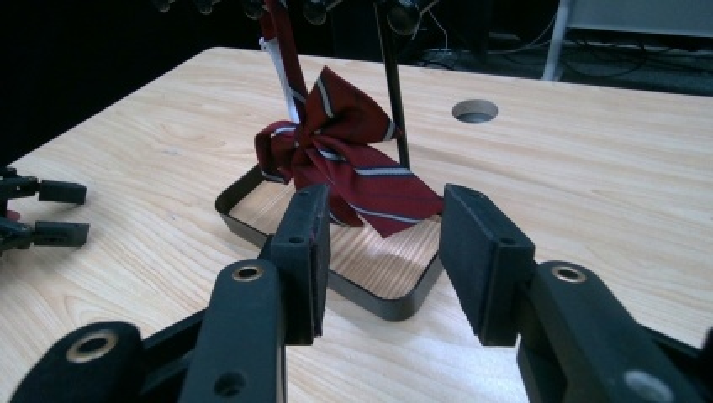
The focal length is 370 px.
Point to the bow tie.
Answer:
[343,173]

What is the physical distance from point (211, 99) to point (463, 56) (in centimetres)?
161.8

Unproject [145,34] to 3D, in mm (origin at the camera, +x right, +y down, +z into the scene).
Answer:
(-452, -364, 782)

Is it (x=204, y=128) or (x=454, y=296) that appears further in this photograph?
(x=204, y=128)

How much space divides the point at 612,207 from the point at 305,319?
29.6 centimetres

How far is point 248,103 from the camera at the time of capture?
1.683ft

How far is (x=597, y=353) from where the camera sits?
0.171 ft

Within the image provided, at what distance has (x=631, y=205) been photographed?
282 mm

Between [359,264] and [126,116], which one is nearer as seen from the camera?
[359,264]

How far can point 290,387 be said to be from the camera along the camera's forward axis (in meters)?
0.228

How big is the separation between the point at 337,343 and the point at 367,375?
2.9 centimetres

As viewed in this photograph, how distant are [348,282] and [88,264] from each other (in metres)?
0.263

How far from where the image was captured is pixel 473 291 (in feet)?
0.279

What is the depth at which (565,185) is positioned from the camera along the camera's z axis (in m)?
0.308

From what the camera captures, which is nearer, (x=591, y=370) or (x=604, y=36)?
(x=591, y=370)

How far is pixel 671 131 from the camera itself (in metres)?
0.332

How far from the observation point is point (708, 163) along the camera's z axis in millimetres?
299

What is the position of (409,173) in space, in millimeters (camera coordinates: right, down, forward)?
(33, -18, 224)
